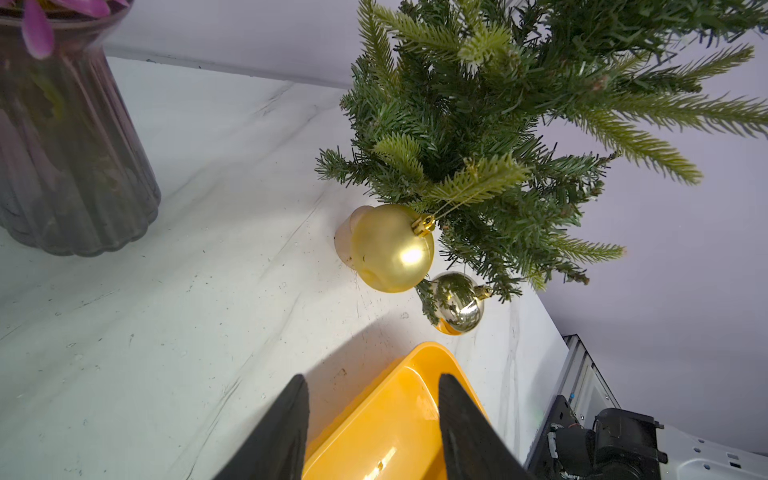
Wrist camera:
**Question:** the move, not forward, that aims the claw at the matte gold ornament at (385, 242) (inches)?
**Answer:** right: 0.2 in, up: 0.4 in

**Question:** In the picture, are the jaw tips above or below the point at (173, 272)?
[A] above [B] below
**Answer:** [B]

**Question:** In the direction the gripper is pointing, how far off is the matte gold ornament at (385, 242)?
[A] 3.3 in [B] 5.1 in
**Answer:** [A]

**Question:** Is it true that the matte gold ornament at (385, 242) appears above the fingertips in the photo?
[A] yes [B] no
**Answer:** [A]

